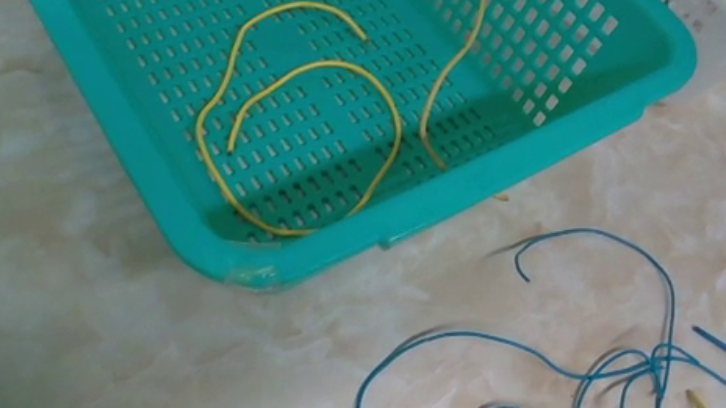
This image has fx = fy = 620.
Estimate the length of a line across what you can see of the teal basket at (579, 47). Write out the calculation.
Real size ~ 25.3 cm
Opposite edges: (79, 83), (682, 83)
Apparent size = 682 - 79 = 603 px
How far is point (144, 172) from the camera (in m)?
0.207
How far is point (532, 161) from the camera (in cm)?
24.1
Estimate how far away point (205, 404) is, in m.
0.278
